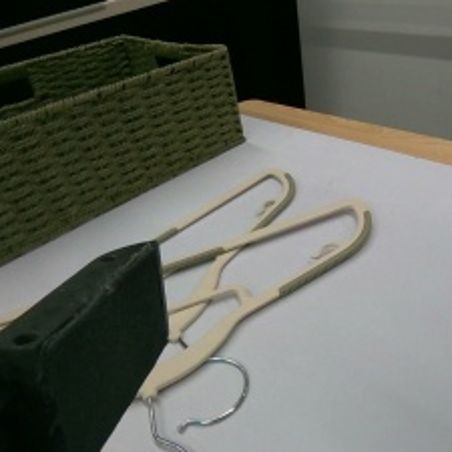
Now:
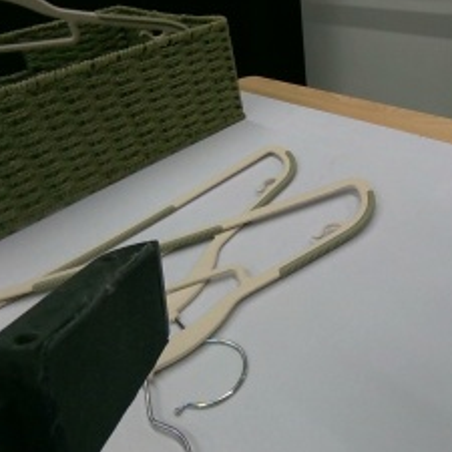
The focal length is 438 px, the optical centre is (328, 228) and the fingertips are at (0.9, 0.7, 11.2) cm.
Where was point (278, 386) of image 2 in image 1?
[278, 403]
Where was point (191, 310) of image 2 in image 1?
[194, 329]
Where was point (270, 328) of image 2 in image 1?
[271, 346]
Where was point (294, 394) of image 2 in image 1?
[294, 410]
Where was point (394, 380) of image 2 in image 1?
[392, 394]
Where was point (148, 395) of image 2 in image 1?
[152, 412]
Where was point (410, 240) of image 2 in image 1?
[406, 258]
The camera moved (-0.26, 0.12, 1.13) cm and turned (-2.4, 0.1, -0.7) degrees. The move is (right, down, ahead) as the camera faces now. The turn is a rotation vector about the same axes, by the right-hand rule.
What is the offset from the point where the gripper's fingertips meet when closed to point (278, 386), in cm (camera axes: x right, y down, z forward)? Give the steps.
Match in image 1: (278, 403)
Lens distortion: small
Without the rotation = (278, 403) rotated by (2.4, -0.1, 0.7) degrees = (276, 381)
Disparity in y = 381 - 386 = -5 px, too small to triangulate
Estimated depth ≈ 25.2 cm
Right of the camera = (x - centre x) * depth / focal length = (278 - 328) * 25.2 / 438 = -2.9 cm
Down from the camera = (y - centre y) * depth / focal length = (386 - 228) * 25.2 / 438 = 9.1 cm
From the fingertips = (right, down, depth) - fingertips = (-2.9, 9.1, 25.2) - (0.9, 0.7, 11.2) = (-3.8, 8.4, 14.0) cm
Between the fingers? no
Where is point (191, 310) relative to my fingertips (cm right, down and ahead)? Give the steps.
Match in image 1: (194, 329)
Lens distortion: small
Without the rotation = (194, 329) rotated by (2.4, -0.1, 0.7) degrees = (193, 308)
Disparity in x = 193 - 191 = 2 px, too small to triangulate
Estimated depth ≈ 30.7 cm
Right of the camera = (x - centre x) * depth / focal length = (191 - 328) * 30.7 / 438 = -9.6 cm
Down from the camera = (y - centre y) * depth / focal length = (310 - 228) * 30.7 / 438 = 5.7 cm
From the fingertips = (right, down, depth) - fingertips = (-9.6, 5.7, 30.7) - (0.9, 0.7, 11.2) = (-10.5, 5.0, 19.5) cm
Between the fingers? no
